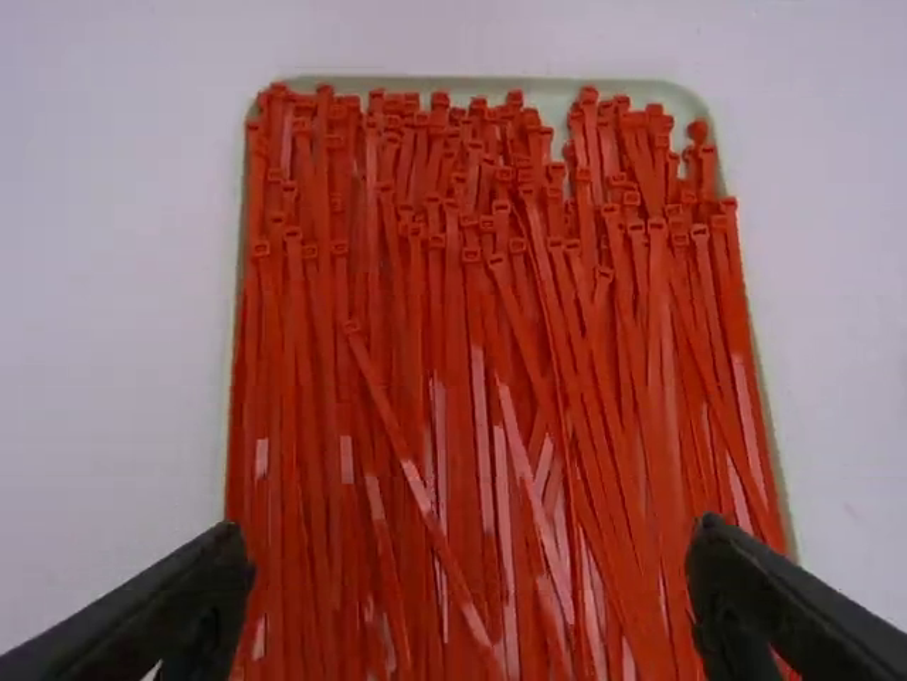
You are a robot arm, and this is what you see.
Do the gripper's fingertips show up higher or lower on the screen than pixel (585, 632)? higher
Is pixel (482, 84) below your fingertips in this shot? no
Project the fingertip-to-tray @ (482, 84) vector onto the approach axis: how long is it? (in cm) 27.9
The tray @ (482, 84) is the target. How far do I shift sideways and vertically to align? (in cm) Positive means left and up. -0.9, +6.8
